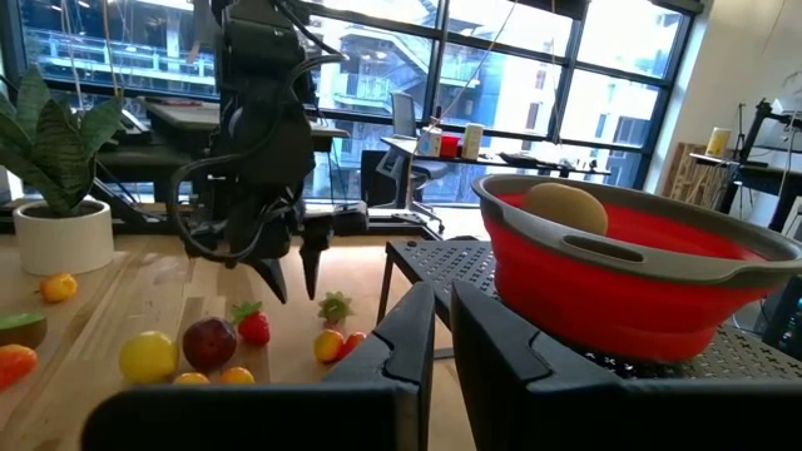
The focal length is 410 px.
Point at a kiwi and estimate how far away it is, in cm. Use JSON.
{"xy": [23, 327], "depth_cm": 35.1}
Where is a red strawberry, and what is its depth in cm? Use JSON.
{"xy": [248, 317], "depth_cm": 43.1}
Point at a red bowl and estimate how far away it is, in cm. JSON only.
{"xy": [630, 292], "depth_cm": 19.2}
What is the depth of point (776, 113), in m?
2.68
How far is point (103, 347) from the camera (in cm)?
38.8
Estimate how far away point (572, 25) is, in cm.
374.1
